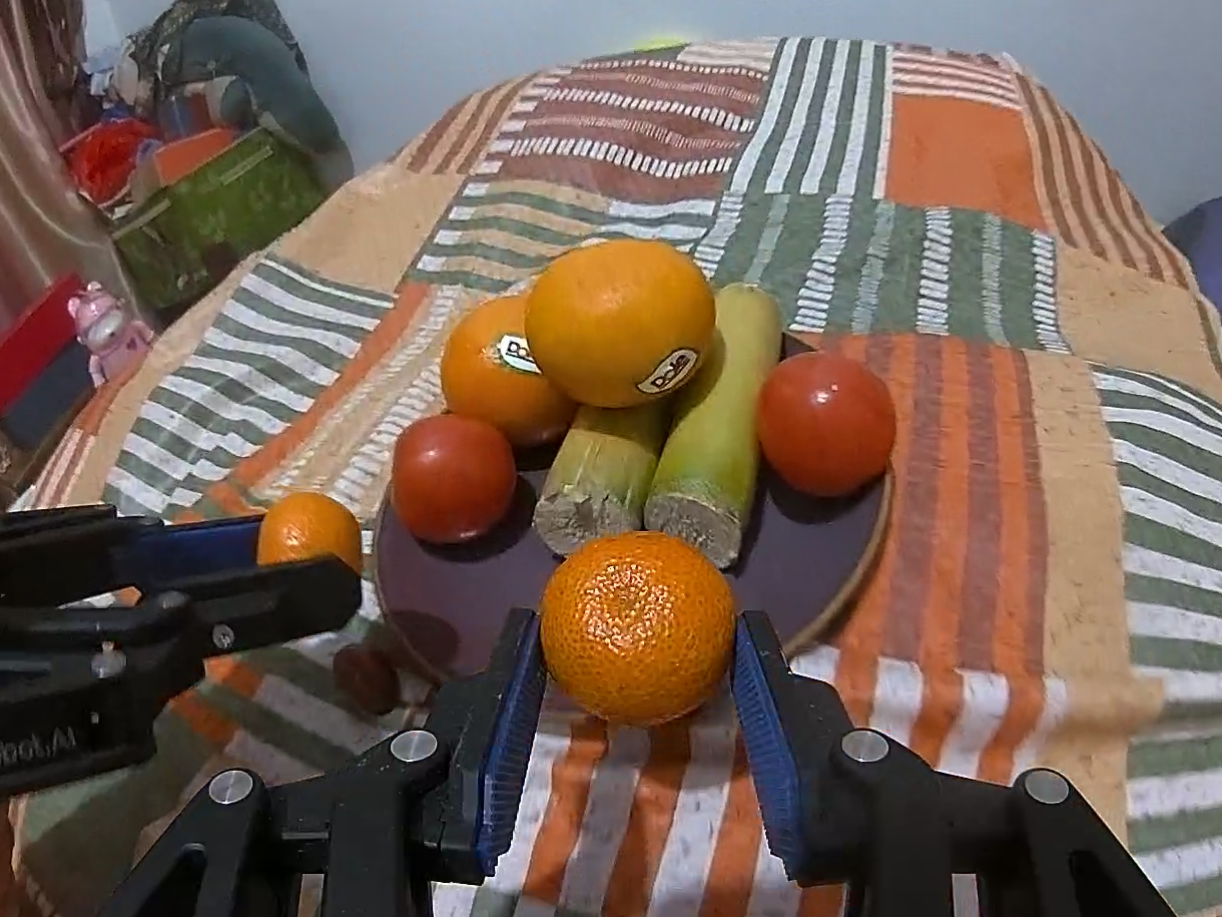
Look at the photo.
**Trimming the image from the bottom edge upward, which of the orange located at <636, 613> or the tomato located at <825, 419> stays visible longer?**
the tomato

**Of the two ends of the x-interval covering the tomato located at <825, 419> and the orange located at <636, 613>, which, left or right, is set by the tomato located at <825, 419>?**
right

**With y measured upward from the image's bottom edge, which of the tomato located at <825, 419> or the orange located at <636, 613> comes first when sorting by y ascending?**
the orange

